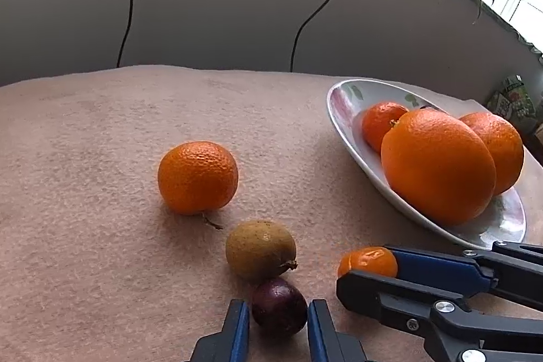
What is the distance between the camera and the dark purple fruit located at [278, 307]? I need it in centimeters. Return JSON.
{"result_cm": 12}
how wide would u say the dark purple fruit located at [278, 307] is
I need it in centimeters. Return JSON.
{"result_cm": 2}
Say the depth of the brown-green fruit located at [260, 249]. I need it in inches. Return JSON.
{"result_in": 5}
